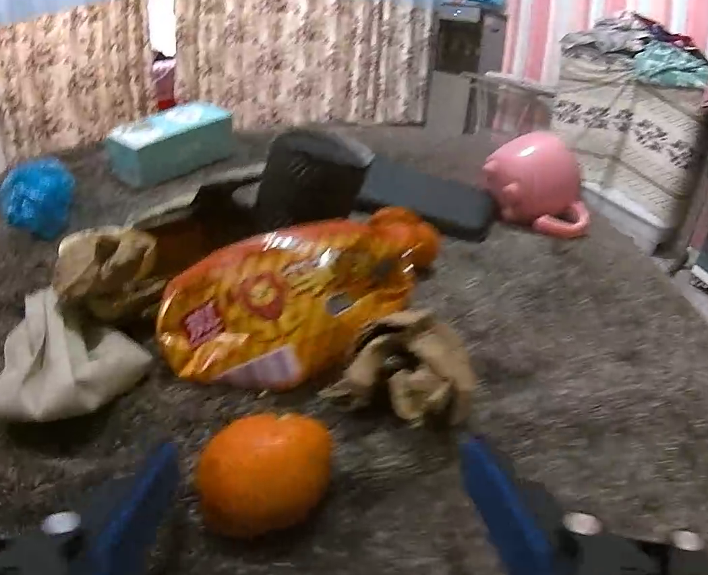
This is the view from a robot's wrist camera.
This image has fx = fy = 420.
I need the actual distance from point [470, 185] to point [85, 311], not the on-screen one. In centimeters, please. 31.1 cm
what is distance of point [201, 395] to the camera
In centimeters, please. 15.9 cm
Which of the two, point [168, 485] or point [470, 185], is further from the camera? Point [470, 185]
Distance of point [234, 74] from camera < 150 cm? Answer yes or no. No
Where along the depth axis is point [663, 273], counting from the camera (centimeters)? 29.9 cm
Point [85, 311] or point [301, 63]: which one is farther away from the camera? Point [301, 63]
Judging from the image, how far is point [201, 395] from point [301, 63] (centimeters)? 264.4 cm
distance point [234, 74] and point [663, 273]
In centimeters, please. 245.6 cm
